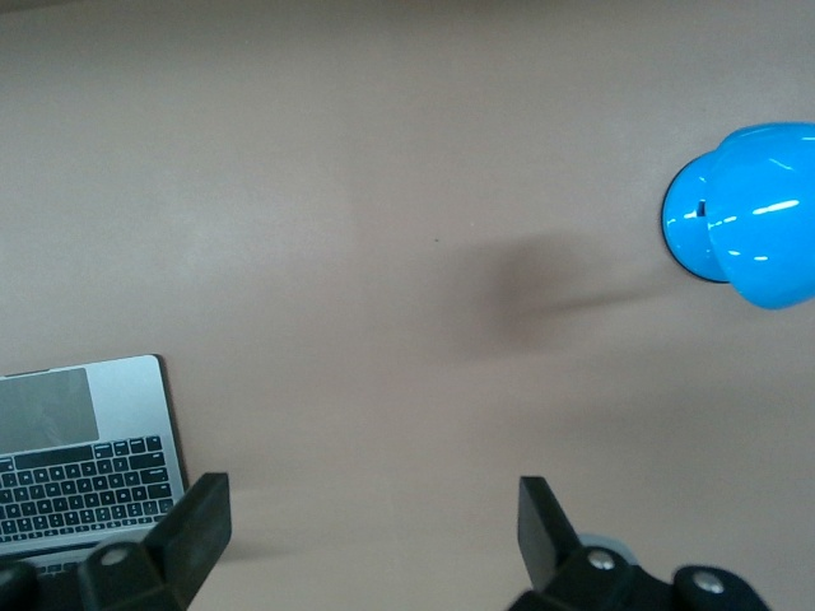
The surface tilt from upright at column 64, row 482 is 89 deg.
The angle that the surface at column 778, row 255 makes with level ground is 22 deg.
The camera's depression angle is 86 deg.
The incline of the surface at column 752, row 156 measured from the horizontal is 46 deg.
